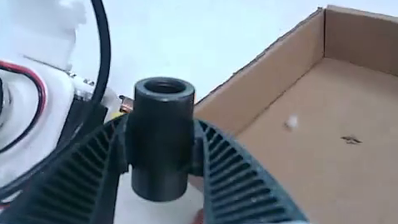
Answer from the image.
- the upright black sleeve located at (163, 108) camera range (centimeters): 10.7
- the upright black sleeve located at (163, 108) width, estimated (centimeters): 2.3
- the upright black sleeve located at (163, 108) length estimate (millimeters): 39
